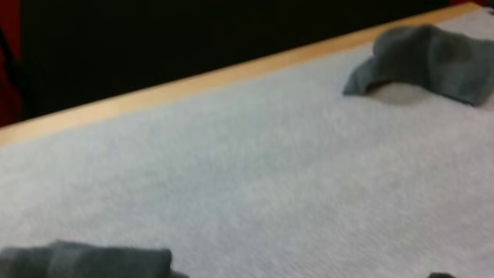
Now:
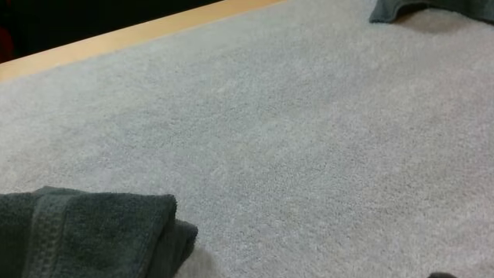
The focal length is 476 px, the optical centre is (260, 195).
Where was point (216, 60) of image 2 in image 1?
[209, 126]
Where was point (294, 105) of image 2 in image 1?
[276, 168]
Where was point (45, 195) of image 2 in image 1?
[58, 249]
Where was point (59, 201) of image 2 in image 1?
[70, 254]
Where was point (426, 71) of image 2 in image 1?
[390, 139]
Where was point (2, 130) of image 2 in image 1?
[17, 188]
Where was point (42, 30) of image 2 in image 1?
[48, 88]
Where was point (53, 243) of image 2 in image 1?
out of view
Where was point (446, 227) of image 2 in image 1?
out of view
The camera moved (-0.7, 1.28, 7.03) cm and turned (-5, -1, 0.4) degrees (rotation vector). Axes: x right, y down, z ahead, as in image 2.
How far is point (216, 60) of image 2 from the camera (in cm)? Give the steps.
Match in image 1: (209, 126)
Lens distortion: small
With the camera's turn undone = (209, 126) rotated by (5, 1, -0.4) degrees = (216, 83)
Disparity in y = 83 - 60 = 23 px
Pixels from centre = 83 - 195 = -112 px
Depth = (focal length × move down - pixels from centre × move ahead) / disparity = (476 × 1.28 - (-112) × 7.03) / 23 = (609.28 - (-787.36)) / 23 = 1396.64 / 23 = 60.7 cm
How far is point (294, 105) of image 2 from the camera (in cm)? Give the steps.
Match in image 1: (276, 168)
Lens distortion: small
With the camera's turn undone = (276, 168) rotated by (5, 1, -0.4) degrees = (284, 126)
Disparity in y = 126 - 105 = 21 px
Pixels from centre = 126 - 195 = -69 px
Depth = (focal length × move down - pixels from centre × move ahead) / disparity = (476 × 1.28 - (-69) × 7.03) / 21 = (609.28 - (-485.07)) / 21 = 1094.35 / 21 = 52.1 cm
